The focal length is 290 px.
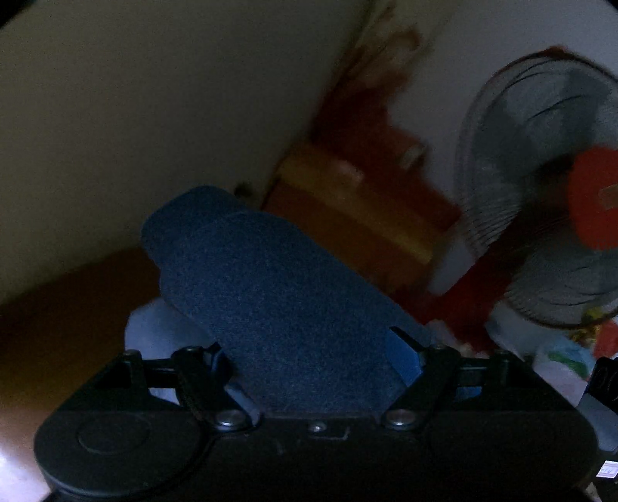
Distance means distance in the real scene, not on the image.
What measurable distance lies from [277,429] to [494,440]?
48mm

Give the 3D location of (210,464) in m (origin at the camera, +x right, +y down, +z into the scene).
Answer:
(-0.020, 0.040, 0.042)

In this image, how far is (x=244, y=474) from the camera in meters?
0.041

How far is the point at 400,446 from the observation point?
48 mm

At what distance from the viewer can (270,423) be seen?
0.187 feet

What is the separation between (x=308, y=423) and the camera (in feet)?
0.188

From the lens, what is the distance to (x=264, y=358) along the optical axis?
0.119 m

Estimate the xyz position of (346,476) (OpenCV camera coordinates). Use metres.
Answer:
(0.005, 0.039, 0.040)

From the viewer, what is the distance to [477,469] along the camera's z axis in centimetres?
3.6

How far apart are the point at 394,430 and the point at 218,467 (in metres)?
0.038

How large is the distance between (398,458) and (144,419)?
0.185 ft

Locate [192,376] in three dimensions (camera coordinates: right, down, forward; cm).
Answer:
(-3.9, 3.7, 8.0)

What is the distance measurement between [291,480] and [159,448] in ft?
0.091

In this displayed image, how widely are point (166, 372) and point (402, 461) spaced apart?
0.085m

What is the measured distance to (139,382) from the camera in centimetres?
7.3

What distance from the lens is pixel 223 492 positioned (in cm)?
3.6

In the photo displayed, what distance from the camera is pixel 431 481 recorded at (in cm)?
3.6
